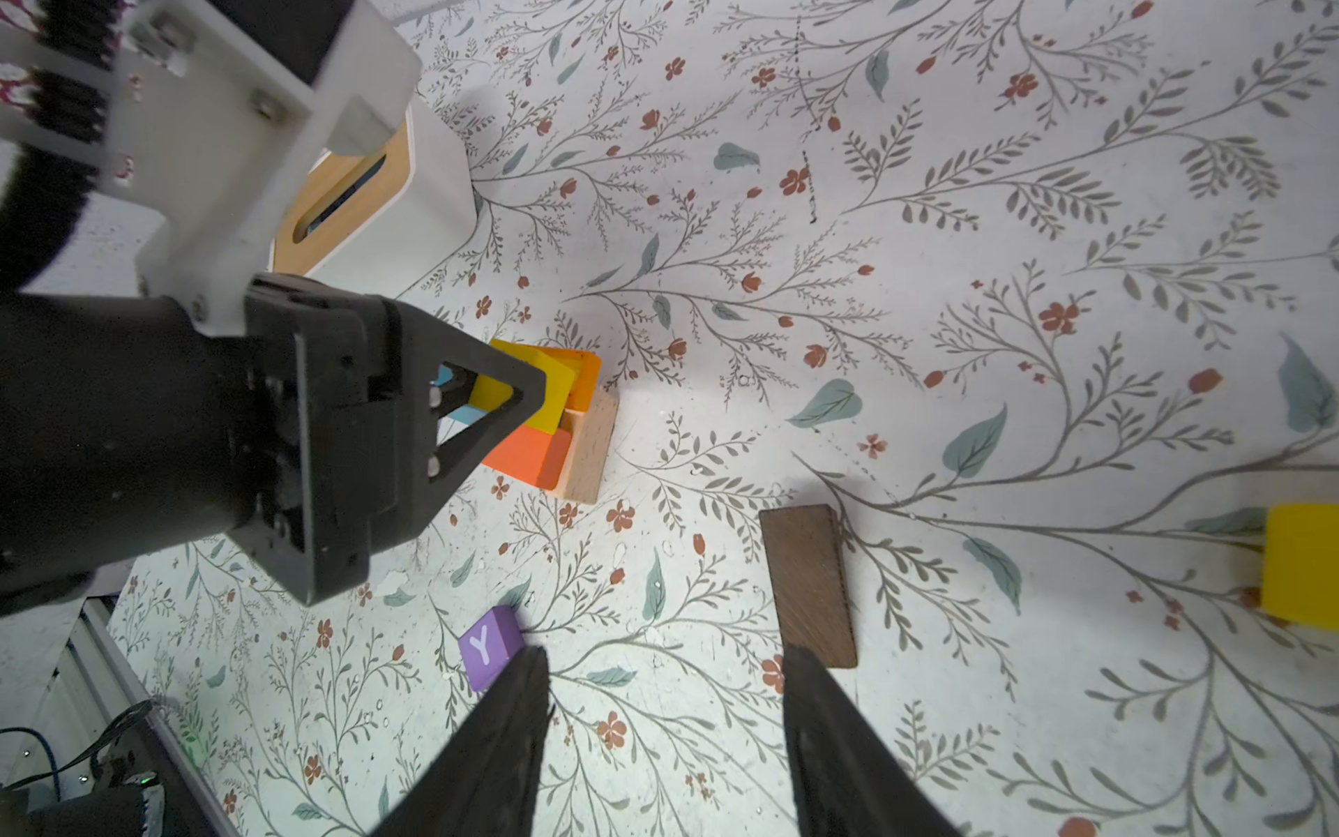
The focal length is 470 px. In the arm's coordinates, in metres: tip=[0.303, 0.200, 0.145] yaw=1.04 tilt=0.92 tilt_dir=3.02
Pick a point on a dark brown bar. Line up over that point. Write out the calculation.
Dark brown bar: at (807, 584)
Spot straight below the gripper: (793, 630)
Offset right in the picture: about 0.009 m
Offset up in the picture: about 0.017 m
Picture right, in the arm's axes = (cos(yaw), sin(yaw)) = (cos(1.04), sin(1.04)) = (0.506, 0.862)
Picture up, in the arm's axes = (-sin(yaw), cos(yaw)) = (-0.862, 0.506)
Move = offset right * picture right + offset up * picture up = 0.009 * (0.506, 0.862) + 0.017 * (-0.862, 0.506) = (-0.010, 0.016) m
Target = tip + move = (0.303, 0.200) + (-0.010, 0.016) = (0.293, 0.216) m
Length of the move = sqrt((-0.010)^2 + 0.016^2) = 0.019 m
Already lined up (within 0.02 m)? 0.019 < 0.02, so yes
